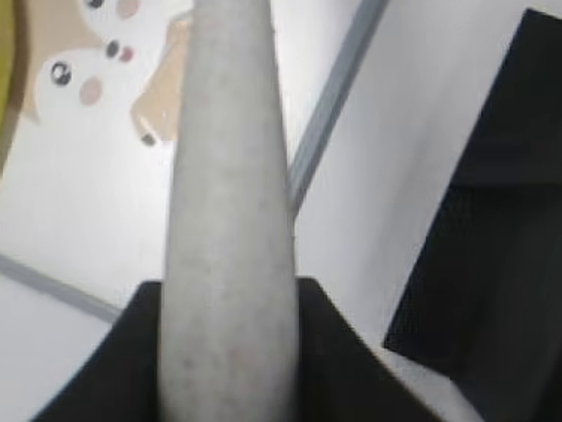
[request] please estimate depth for the handle @ (232, 229)
A rough figure will do. Use a full sentence.
[reply] The camera's distance to the handle @ (232, 229) comes out to 4 inches.
[request] the depth at the surface at (241, 385)? A rough figure will do. Use a full sentence.
[reply] Relative to the camera, the surface at (241, 385) sits at a depth of 4 inches.
[request] Depth of the surface at (141, 147) from the viewer? A rough figure will do. Use a full sentence.
[reply] From the lens, the surface at (141, 147) is about 13 inches away.
[request] what's the real distance the surface at (426, 95) to the surface at (263, 391)
A rough figure will do. Use a full sentence.
[reply] The Euclidean distance from the surface at (426, 95) to the surface at (263, 391) measures 10 inches.
[request] What distance is there between the surface at (407, 298) and the handle @ (232, 229)? A rough figure will do. Use a full sentence.
[reply] The distance from the surface at (407, 298) to the handle @ (232, 229) is 9 inches.
[request] Tell me which of the surface at (165, 359) and the surface at (407, 298) sits nearer to the lens. Use a full sentence.
[reply] Depth-wise, of the surface at (165, 359) and the surface at (407, 298), the nearer is the surface at (165, 359).
[request] Is the surface at (353, 407) farther from the camera than the surface at (426, 95)?
[reply] no
